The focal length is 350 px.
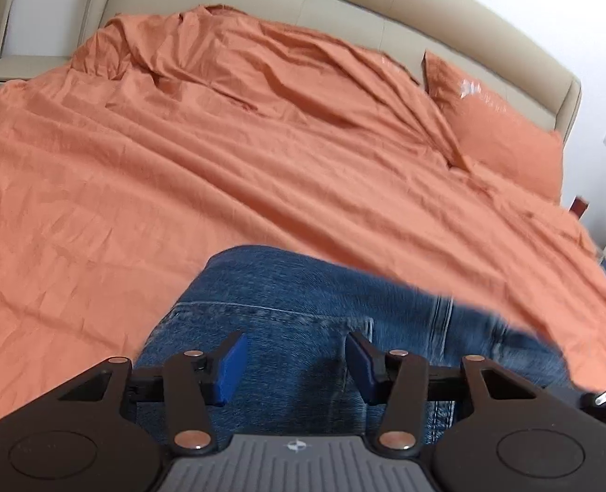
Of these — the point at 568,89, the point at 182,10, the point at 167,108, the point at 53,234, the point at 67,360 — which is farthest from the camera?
the point at 568,89

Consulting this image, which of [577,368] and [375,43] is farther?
[375,43]

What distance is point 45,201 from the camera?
240mm

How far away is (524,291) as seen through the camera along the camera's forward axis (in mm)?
411

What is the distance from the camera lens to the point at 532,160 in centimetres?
93.1

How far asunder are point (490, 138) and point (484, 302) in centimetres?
74.1

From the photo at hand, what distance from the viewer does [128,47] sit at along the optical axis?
62.3 centimetres

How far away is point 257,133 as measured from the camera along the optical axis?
507 mm

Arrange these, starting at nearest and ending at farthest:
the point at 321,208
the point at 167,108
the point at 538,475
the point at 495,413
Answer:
1. the point at 538,475
2. the point at 495,413
3. the point at 321,208
4. the point at 167,108

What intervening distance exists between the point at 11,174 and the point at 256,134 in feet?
1.139

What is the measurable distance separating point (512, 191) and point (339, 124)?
1.710ft

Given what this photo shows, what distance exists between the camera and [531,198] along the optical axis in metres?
0.844

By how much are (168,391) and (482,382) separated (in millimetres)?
81

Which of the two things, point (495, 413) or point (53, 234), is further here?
point (53, 234)

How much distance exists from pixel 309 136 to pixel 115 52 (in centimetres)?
51.2

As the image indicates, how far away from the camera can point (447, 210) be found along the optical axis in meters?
0.517

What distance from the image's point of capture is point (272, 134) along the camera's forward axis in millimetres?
522

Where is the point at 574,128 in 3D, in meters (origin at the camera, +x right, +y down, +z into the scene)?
(1.223, -0.536, 1.146)

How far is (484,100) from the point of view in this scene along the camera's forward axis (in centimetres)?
90.1

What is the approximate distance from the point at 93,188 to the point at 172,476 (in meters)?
0.297

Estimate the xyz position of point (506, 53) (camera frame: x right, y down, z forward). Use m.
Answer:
(0.739, -0.701, 0.964)

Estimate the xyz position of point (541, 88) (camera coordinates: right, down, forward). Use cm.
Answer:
(93.4, -62.0, 102.3)

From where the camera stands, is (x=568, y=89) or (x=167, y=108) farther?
(x=568, y=89)
